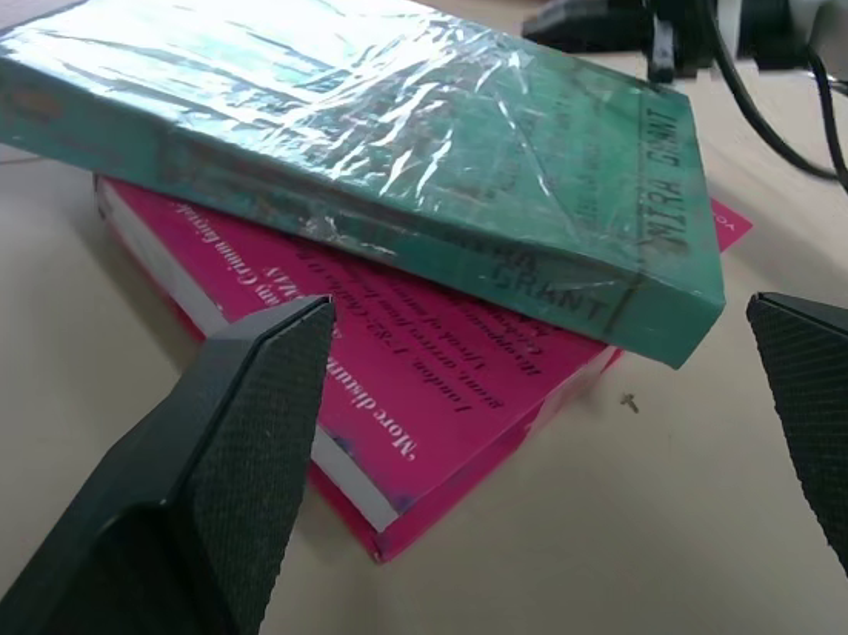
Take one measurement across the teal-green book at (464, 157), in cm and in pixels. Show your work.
Physical size ≈ 21.2 cm
Endpoints: (44, 17), (716, 242)
Apparent size = √((716 - 44)² + (242 - 17)²) = 709 px
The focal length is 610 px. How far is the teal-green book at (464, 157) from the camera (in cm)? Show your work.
Distance = focal length × physical size / apparent size = 610 × 21.2 / 709 = 18.2 cm
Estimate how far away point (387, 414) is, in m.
0.141
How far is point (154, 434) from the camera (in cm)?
6.1
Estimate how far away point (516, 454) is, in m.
0.178
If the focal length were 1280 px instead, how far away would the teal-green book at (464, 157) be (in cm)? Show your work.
Distance = focal length × physical size / apparent size = 1280 × 21.2 / 709 = 38.3 cm
